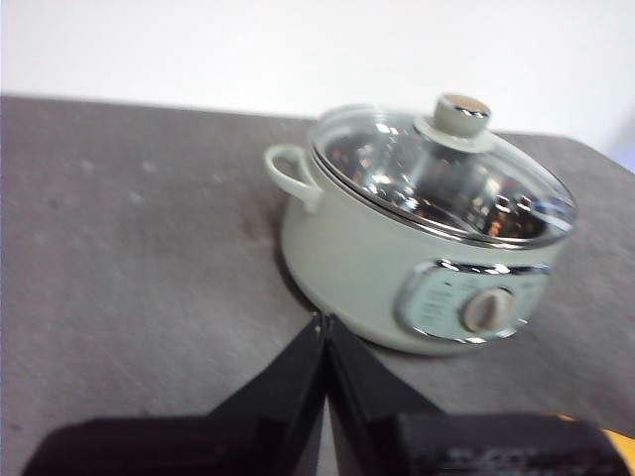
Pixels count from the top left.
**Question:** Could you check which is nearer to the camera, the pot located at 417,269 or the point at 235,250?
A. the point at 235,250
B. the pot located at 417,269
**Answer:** B.

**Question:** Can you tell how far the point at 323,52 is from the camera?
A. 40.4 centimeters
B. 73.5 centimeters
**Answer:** B.

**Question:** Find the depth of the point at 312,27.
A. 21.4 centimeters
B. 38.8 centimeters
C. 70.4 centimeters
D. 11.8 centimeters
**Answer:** C.

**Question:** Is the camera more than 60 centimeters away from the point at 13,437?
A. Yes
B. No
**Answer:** B.

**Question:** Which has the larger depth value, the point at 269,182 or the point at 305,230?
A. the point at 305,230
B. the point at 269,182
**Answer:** B.

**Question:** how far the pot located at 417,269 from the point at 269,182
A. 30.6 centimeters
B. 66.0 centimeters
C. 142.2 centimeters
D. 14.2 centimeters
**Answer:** A.

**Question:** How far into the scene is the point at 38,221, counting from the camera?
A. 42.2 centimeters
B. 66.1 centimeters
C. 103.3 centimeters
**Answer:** A.

